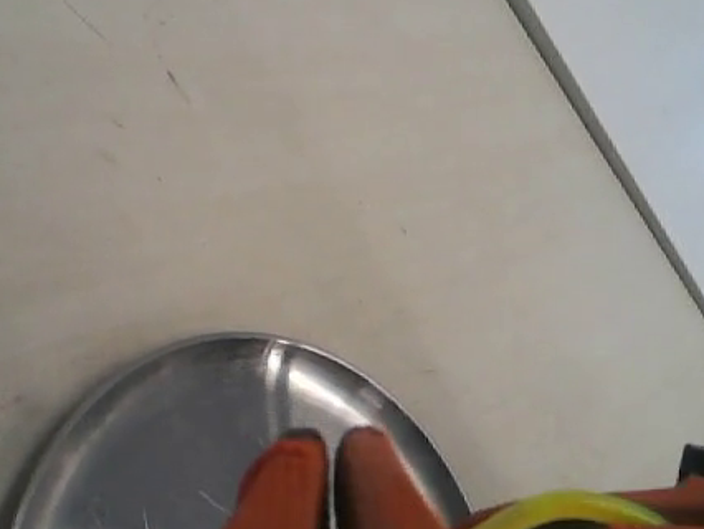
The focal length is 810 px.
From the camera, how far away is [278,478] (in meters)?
0.098

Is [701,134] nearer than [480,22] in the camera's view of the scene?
No

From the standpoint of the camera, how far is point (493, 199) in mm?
639

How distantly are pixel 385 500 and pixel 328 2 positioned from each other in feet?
1.905

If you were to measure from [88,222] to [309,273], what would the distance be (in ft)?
0.444

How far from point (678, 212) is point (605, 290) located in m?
0.193

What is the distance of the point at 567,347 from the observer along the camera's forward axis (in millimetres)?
610

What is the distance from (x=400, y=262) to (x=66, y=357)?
0.240 m

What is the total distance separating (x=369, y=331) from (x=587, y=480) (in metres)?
0.190

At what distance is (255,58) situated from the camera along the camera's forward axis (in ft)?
1.794

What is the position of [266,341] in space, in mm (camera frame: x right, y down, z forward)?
(-45, 41, 428)

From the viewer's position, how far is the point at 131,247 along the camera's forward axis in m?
0.420

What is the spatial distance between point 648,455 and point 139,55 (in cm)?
45.3

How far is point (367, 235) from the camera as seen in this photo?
0.534 m

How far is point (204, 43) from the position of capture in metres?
0.523

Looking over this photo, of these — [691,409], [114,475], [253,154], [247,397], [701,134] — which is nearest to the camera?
[114,475]

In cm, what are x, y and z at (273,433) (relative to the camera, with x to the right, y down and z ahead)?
(-4.0, 8.6, 41.2)

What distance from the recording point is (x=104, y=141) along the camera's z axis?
0.441 m

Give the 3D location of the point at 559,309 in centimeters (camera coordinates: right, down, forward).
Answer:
(15.8, 3.5, 62.4)

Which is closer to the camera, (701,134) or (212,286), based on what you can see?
(212,286)

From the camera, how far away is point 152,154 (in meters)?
0.456

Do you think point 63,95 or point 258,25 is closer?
point 63,95

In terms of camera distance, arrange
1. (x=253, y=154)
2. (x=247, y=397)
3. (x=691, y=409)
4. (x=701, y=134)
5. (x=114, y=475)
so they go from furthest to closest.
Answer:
(x=701, y=134), (x=691, y=409), (x=253, y=154), (x=247, y=397), (x=114, y=475)
